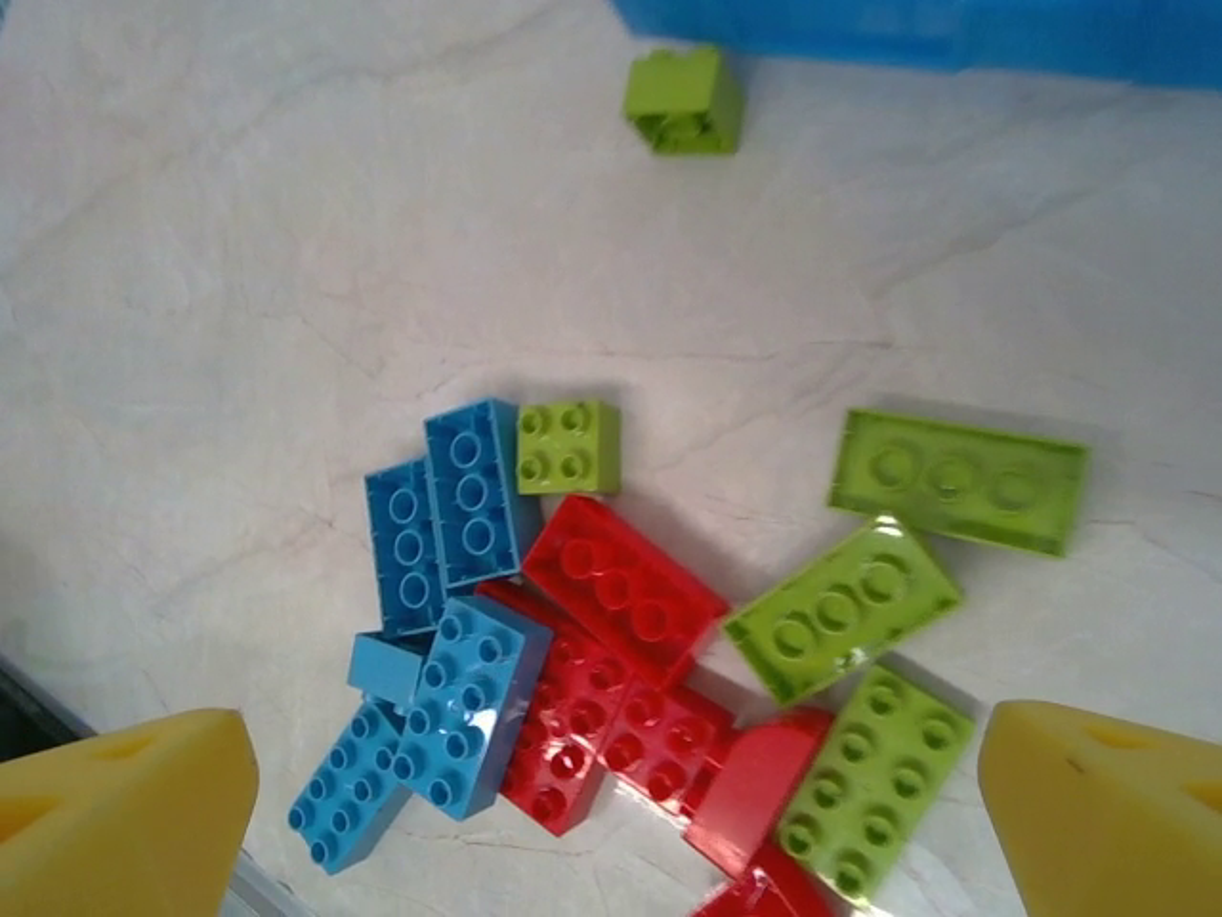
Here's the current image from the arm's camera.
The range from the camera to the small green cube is 0.240 m.
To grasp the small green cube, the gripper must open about 0.041 m.
